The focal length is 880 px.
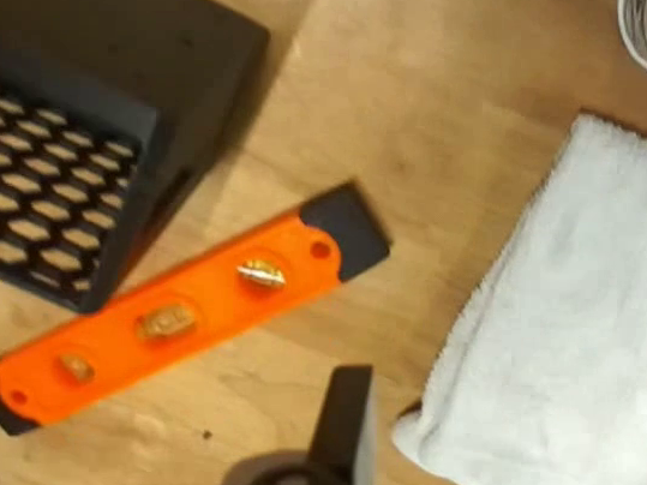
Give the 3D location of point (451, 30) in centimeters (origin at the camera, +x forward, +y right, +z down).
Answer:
(37.6, 5.5, -9.1)

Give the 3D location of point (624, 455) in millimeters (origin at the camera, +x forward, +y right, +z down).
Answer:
(432, 154, 109)

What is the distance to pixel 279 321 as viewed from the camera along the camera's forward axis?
447mm

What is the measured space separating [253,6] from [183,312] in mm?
149

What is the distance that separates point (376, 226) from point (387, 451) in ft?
0.442

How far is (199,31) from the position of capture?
34.3 centimetres

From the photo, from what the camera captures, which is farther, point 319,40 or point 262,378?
point 262,378

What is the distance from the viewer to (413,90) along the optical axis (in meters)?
0.388

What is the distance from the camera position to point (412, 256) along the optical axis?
0.421m

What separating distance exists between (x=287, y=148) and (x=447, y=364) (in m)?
0.130

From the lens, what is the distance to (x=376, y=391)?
45.7 cm

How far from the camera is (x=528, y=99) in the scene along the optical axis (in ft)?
1.251

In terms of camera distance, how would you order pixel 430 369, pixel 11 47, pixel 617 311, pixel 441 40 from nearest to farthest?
pixel 11 47, pixel 441 40, pixel 617 311, pixel 430 369

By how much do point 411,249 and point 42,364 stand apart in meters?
0.192

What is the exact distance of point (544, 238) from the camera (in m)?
0.395

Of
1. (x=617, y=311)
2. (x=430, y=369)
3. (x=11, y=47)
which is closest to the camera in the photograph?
(x=11, y=47)

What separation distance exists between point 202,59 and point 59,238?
0.079 metres

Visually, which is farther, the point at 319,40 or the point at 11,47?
the point at 319,40

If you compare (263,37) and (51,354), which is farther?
(51,354)

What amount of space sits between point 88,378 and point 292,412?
103 millimetres

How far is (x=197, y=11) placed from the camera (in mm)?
362

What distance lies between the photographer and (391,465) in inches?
18.78

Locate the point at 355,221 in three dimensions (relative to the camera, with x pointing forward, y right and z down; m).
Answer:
(0.408, 0.016, -0.010)
